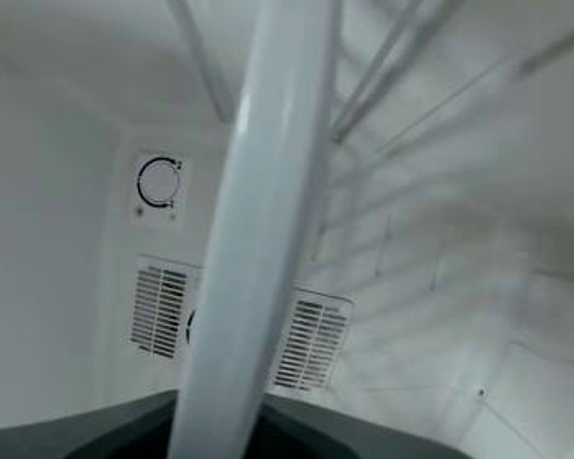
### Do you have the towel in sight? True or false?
False.

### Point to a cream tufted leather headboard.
Cream tufted leather headboard not found.

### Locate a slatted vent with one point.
(160,308)

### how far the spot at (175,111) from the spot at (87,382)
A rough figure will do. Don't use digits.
Two hundred seventy millimetres.

